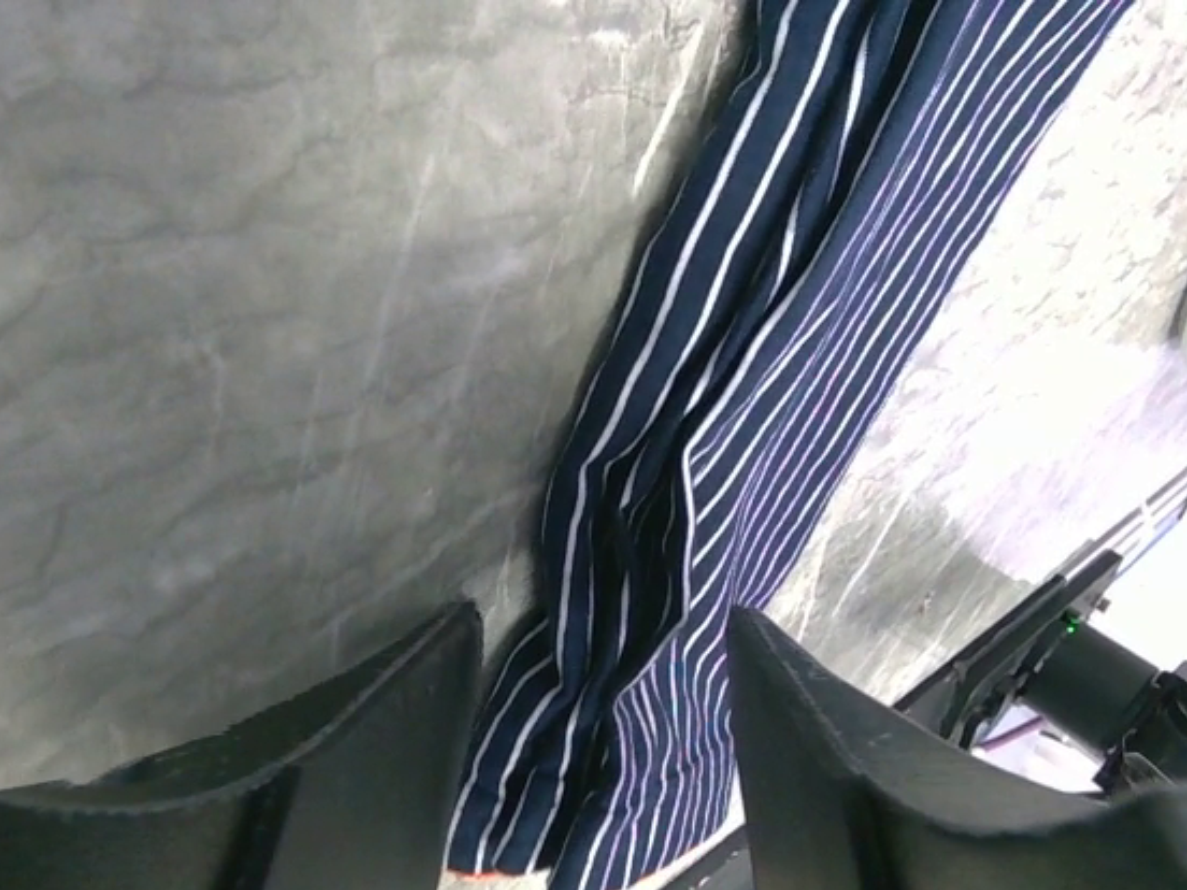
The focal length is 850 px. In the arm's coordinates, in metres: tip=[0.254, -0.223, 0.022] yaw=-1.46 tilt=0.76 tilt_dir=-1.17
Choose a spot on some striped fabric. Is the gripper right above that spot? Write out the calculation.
Striped fabric: pixel (874, 138)
Where the gripper would land: (572, 601)
Gap right in the image ≈ 0.051 m
Gap up in the image ≈ 0.074 m
Image right, in the arm's axes = (cos(yaw), sin(yaw)) = (cos(-1.46), sin(-1.46)) = (0.111, -0.994)
Image up, in the arm's axes = (-sin(yaw), cos(yaw)) = (0.994, 0.111)
Move = gap right × image right + gap up × image up = 0.051 × (0.111, -0.994) + 0.074 × (0.994, 0.111) = (0.079, -0.042) m
Goal = tip + move = (0.254, -0.223) + (0.079, -0.042) = (0.333, -0.265) m
Length of the move = √(0.079² + (-0.042)²) = 0.089 m
Lined up (within 0.02 m)? 0.089 ≥ 0.02, so no
